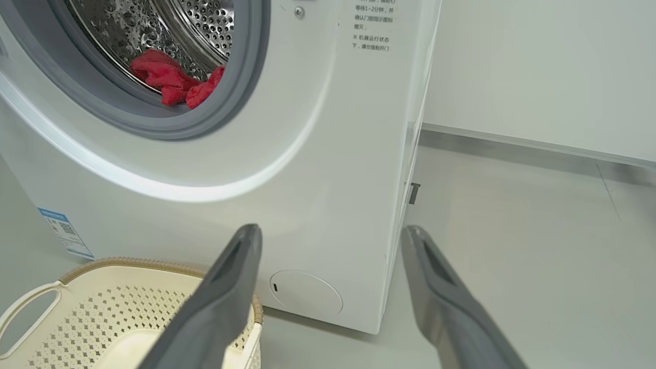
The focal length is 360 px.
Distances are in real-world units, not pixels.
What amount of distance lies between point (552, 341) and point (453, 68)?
566mm

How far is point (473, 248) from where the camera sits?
669 millimetres

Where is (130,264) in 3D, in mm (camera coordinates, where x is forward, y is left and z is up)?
(453, 258, -105)

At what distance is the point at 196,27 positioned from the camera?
598 mm

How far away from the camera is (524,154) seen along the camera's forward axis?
3.071 ft

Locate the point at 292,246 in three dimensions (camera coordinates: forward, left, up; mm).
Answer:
(425, 43, -75)

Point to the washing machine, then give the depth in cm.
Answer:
(318, 159), 34.0 cm

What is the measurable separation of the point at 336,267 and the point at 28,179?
47.3 cm

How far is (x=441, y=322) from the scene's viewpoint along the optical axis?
0.242 feet

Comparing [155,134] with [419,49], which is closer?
[419,49]

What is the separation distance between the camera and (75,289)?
43.6 centimetres

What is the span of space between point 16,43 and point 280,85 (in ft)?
1.053

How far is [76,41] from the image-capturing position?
425mm

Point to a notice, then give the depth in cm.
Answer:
(372, 17), 25.7 cm

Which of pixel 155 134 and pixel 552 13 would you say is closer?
pixel 155 134

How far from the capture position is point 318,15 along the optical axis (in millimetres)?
280

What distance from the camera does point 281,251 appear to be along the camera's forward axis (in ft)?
1.428

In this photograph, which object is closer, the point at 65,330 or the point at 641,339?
the point at 65,330

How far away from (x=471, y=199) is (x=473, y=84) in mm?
254
